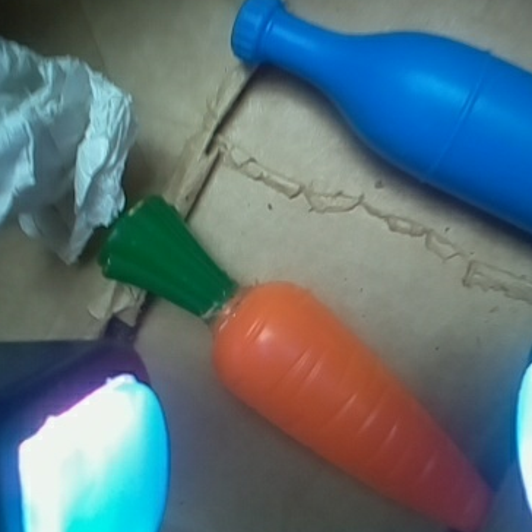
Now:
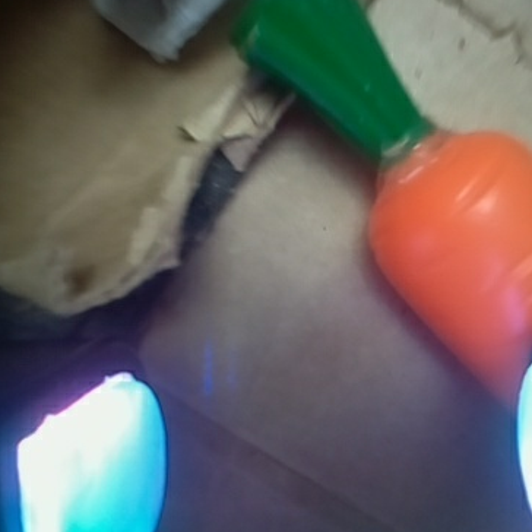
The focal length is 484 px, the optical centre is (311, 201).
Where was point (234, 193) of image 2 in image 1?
[134, 339]
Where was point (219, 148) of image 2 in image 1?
[113, 318]
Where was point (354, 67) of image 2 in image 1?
[175, 268]
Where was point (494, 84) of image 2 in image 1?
[296, 229]
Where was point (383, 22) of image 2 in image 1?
[214, 203]
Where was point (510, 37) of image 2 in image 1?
[302, 194]
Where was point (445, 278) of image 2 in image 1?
[253, 386]
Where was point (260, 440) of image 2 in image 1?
[184, 496]
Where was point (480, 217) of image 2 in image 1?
[265, 347]
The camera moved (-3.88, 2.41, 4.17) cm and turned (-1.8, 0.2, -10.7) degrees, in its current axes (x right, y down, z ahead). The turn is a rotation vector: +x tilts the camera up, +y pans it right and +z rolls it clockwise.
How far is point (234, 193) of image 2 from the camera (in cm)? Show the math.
Match in image 1: (134, 339)
Lens distortion: small
Without the rotation = (134, 339) rotated by (1.8, -0.2, 10.7) degrees = (112, 288)
Shift in x = 112 - 234 = -122 px
Pixels from centre = 112 - 311 = -199 px
Depth = (focal length * move right - pixels from centre * move ahead) / shift = (484 * (-3.88) - (-199) * 4.17) / (-122) = (-1877.92 - (-829.83)) / (-122) = -1048.09 / (-122) = 8.6 cm
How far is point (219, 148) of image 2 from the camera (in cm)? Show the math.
Match in image 1: (113, 318)
Lens distortion: small
Without the rotation = (113, 318) rotated by (1.8, -0.2, 10.7) degrees = (95, 264)
Shift in x = 95 - 219 = -124 px
Pixels from centre = 95 - 311 = -216 px
Depth = (focal length * move right - pixels from centre * move ahead) / shift = (484 * (-3.88) - (-216) * 4.17) / (-124) = (-1877.92 - (-900.72)) / (-124) = -977.2 / (-124) = 7.9 cm
